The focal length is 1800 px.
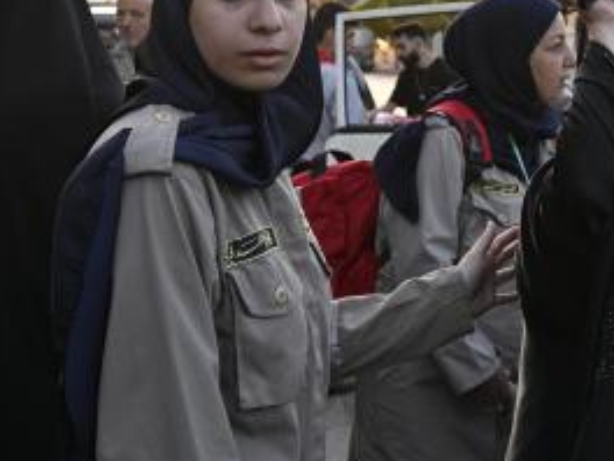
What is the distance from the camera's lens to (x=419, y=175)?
4565mm

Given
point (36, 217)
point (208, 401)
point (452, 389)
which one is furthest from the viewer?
point (452, 389)

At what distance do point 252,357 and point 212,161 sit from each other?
306 mm

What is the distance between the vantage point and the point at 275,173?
293 cm

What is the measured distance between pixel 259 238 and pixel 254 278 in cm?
8

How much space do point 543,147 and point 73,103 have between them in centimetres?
160

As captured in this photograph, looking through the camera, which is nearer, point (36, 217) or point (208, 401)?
point (208, 401)

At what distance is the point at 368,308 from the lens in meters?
3.39

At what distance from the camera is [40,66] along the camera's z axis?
3552 mm

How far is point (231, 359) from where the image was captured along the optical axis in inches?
110

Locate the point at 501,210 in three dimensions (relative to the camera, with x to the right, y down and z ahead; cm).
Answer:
(49, -5, 458)

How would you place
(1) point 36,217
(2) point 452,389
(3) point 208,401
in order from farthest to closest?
(2) point 452,389 > (1) point 36,217 > (3) point 208,401

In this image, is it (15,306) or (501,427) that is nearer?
(15,306)

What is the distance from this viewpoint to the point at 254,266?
2.84m

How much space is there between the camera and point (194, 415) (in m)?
2.64

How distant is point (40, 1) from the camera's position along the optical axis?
357 centimetres

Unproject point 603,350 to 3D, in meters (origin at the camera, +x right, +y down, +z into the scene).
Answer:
(0.49, 0.20, 2.94)

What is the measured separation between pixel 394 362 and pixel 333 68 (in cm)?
782

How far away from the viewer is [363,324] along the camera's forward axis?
11.0ft

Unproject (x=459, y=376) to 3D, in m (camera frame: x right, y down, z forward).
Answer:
(0.38, 0.36, 4.47)

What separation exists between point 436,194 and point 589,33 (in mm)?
1542

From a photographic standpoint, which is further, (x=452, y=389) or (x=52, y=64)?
(x=452, y=389)

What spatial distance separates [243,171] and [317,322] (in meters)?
0.32
